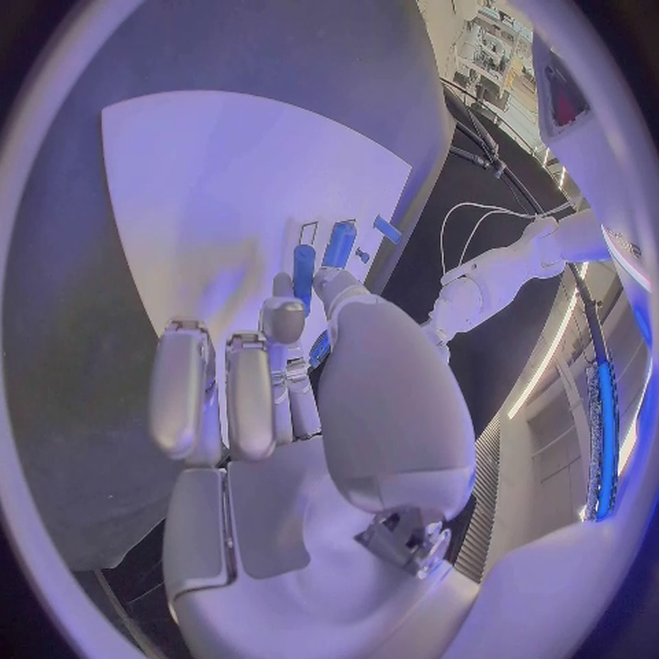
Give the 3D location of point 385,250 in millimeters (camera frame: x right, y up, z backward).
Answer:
(154, 157, -435)

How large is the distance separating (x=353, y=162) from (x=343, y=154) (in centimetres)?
2.0

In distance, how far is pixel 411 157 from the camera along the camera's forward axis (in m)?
0.242

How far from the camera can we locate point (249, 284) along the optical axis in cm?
13.4

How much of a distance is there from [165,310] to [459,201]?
0.835 metres

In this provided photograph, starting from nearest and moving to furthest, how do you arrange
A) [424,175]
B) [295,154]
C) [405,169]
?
[295,154] → [405,169] → [424,175]

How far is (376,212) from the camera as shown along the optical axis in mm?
248

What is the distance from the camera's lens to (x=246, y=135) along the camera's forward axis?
7.0 centimetres

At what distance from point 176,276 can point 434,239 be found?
796 mm

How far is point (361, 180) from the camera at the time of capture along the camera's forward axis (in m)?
0.173

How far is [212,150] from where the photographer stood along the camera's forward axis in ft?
0.203

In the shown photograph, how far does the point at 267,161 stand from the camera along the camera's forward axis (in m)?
0.088

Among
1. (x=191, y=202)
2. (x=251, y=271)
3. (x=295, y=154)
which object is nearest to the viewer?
(x=191, y=202)

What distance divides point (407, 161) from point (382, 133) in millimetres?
121

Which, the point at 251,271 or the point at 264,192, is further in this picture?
the point at 251,271

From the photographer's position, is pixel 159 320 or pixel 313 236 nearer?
pixel 159 320

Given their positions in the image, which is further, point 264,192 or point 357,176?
point 357,176

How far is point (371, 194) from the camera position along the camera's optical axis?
0.205m

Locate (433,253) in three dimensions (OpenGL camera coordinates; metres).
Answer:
(0.444, 0.245, -0.651)

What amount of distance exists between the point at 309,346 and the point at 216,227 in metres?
0.282

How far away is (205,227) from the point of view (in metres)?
0.082

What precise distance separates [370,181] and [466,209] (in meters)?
0.624

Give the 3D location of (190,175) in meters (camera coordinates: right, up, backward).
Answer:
(-0.062, 0.057, -0.061)
